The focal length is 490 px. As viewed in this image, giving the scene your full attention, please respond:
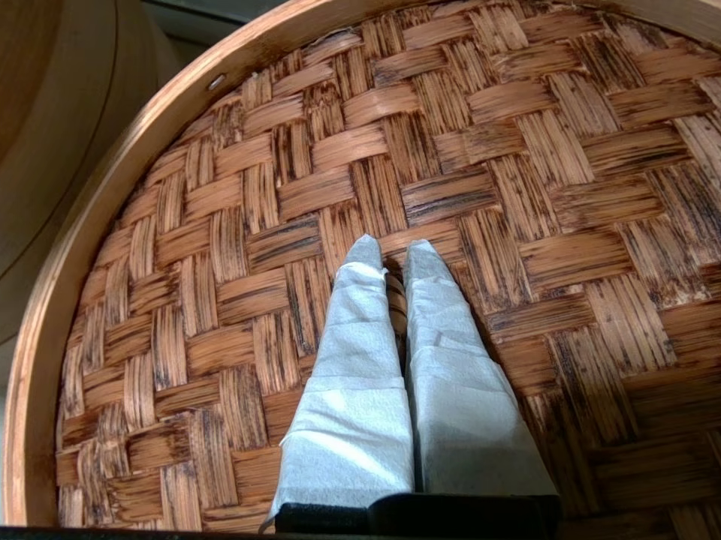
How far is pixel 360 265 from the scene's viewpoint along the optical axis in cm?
13.2

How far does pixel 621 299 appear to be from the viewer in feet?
0.41

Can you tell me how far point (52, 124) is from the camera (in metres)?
0.19

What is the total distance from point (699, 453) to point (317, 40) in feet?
0.56

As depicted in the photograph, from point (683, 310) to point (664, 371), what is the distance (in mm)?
16

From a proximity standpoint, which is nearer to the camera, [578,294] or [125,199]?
[578,294]

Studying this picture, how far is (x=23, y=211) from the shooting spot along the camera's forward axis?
19.5 centimetres

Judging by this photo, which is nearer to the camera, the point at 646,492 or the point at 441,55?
the point at 646,492

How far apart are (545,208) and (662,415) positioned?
0.194 feet

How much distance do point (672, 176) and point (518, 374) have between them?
6.7 centimetres

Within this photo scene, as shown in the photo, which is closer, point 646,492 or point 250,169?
point 646,492

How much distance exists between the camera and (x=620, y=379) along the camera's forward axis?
11.7 cm

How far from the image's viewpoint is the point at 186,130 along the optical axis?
0.18 metres

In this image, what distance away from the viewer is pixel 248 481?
13.0 centimetres

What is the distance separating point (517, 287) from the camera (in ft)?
0.43

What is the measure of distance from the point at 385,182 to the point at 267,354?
0.210 ft

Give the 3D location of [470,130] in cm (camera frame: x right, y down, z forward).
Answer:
(3.4, -4.3, 15.2)

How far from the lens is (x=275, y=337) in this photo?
0.474 feet

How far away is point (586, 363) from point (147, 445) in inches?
4.88

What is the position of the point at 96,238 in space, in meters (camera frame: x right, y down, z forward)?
(-0.096, -0.011, 0.174)

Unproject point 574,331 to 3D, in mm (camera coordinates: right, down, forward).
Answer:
(54, 16, 124)
